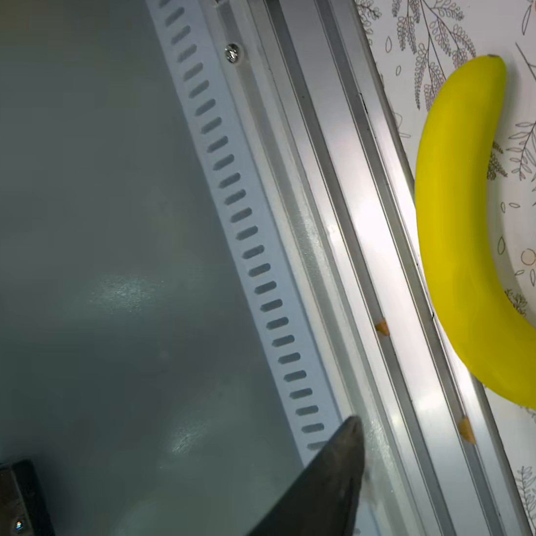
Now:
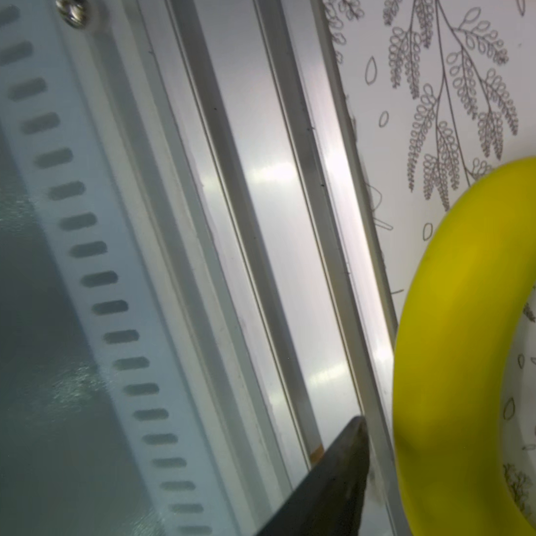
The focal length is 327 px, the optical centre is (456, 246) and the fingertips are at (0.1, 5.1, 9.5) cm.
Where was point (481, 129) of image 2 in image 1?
[454, 60]
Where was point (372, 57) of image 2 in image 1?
[388, 37]
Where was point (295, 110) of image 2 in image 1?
[348, 83]
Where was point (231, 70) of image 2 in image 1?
[312, 70]
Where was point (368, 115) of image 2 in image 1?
[389, 70]
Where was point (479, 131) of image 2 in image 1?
[454, 62]
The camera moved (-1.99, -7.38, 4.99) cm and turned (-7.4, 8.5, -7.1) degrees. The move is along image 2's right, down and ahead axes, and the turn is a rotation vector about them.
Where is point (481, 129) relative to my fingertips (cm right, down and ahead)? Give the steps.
Same point in image 1: (454, 60)
Lens distortion: small, but non-square pixels can throw off triangulation
Depth by eye ≈ 9.9 cm
Right of the camera ≈ 0.7 cm
Down from the camera ≈ -3.3 cm
From the fingertips = (right, down, depth) - fingertips = (0.7, -3.3, 9.9) - (0.1, 5.1, 9.5) = (0.6, -8.4, 0.4) cm
Between the fingers? no
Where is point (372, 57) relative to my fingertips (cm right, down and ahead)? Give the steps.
Same point in image 1: (388, 37)
Lens distortion: small, but non-square pixels can throw off triangulation
Depth by eye ≈ 10.0 cm
Right of the camera ≈ -2.6 cm
Down from the camera ≈ -5.4 cm
From the fingertips = (right, down, depth) - fingertips = (-2.6, -5.4, 10.0) - (0.1, 5.1, 9.5) = (-2.7, -10.5, 0.5) cm
Between the fingers? no
